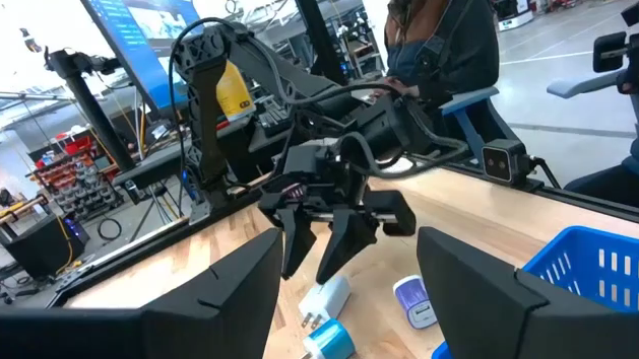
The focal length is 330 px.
In this photo, of the spot at pixel (187, 151) and the spot at pixel (54, 263), the more distant one is the spot at pixel (54, 263).
The actual distance between the spot at pixel (187, 151) and the spot at pixel (240, 215) is close to 0.17 m.
Comparing the spot at pixel (73, 78) and the spot at pixel (48, 240), the more distant object is the spot at pixel (48, 240).
The spot at pixel (62, 209) lies at roughly 3.83 m from the camera.
